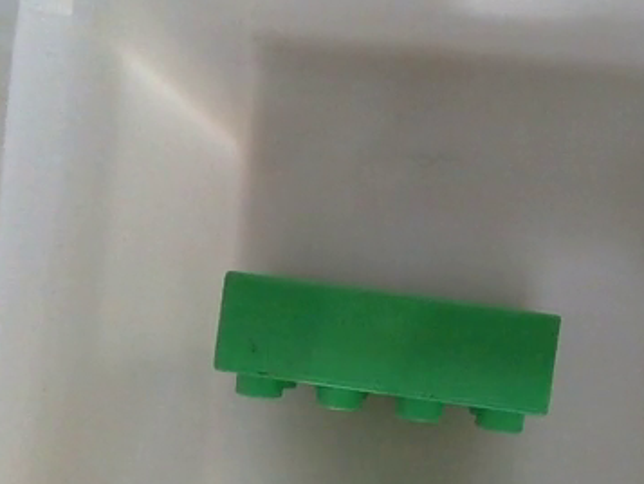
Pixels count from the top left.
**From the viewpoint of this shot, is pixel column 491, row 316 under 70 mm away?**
No

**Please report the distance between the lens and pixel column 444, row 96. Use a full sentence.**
As far as I can tell, pixel column 444, row 96 is 165 mm from the camera.

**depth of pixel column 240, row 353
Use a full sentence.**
The camera sees pixel column 240, row 353 at a depth of 134 mm.

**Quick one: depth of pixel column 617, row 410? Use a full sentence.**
The range from the camera to pixel column 617, row 410 is 153 mm.

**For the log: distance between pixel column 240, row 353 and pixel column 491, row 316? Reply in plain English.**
Straight-line distance, pixel column 240, row 353 to pixel column 491, row 316: 47 mm.

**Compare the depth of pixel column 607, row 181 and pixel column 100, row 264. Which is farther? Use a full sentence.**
Comparing how far pixel column 607, row 181 and pixel column 100, row 264 are from the camera, the farther is pixel column 607, row 181.

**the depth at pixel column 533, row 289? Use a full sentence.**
The camera is separated from pixel column 533, row 289 by 159 mm.

